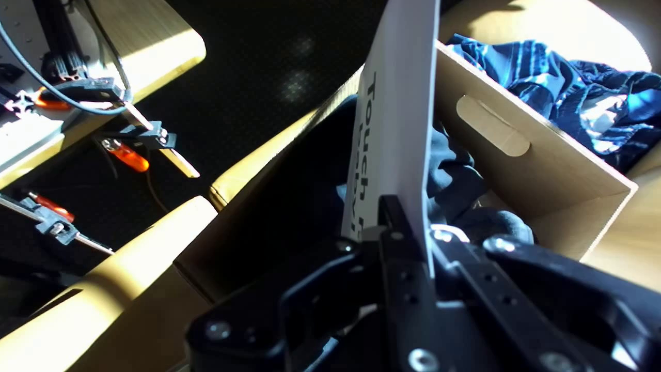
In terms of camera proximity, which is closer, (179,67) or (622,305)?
(622,305)

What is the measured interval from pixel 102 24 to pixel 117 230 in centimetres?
86.7

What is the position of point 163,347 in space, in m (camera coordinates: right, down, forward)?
(-0.263, 0.250, 0.589)

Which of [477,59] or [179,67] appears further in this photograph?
[477,59]

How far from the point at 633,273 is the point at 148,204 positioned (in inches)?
48.74

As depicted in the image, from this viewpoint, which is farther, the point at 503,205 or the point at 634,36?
the point at 634,36

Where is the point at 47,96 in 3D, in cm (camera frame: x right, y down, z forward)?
(-33.4, -10.5, 44.4)

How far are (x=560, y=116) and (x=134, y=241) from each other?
2.696ft

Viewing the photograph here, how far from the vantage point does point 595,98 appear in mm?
718

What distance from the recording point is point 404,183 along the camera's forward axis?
0.496ft

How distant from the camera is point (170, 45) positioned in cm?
50.1

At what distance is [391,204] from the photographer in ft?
0.513

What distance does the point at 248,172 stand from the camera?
0.724 metres

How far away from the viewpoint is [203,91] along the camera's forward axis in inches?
54.82

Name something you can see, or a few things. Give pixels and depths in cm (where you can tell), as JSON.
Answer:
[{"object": "bag", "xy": [395, 104]}, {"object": "box", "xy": [547, 160], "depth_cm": 45.5}]

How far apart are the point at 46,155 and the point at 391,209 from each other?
47.8 centimetres

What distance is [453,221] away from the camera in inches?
19.25

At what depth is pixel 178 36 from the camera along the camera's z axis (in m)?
0.508
